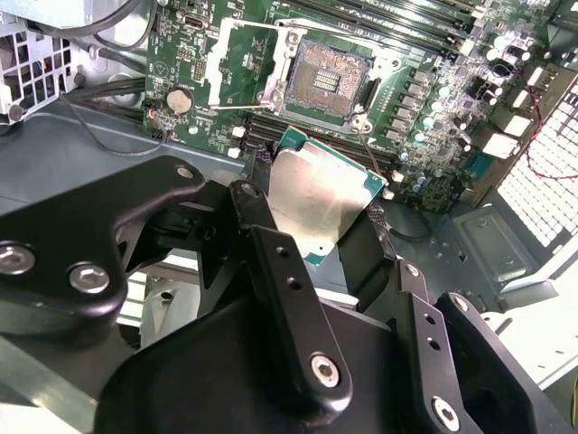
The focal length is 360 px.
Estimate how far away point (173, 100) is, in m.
0.298
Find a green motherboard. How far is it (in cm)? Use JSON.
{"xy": [394, 81], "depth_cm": 28.9}
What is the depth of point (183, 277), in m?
0.214
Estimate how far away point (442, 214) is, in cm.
35.5
